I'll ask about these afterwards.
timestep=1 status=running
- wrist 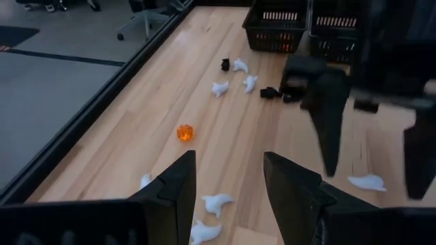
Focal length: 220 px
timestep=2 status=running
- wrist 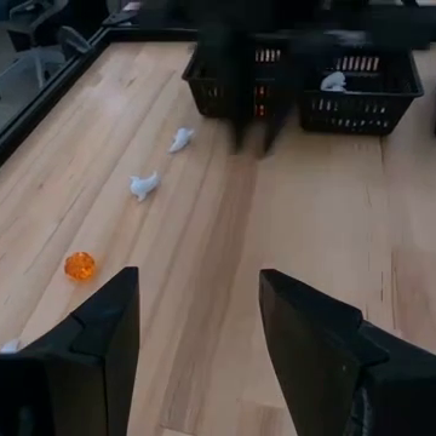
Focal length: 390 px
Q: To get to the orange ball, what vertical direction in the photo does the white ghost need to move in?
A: Down.
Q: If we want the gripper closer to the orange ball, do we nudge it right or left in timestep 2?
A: Left.
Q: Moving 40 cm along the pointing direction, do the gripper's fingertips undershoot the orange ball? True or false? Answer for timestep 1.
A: False.
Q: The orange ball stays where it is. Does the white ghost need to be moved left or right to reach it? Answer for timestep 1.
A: Left.
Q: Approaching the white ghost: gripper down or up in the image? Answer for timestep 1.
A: Down.
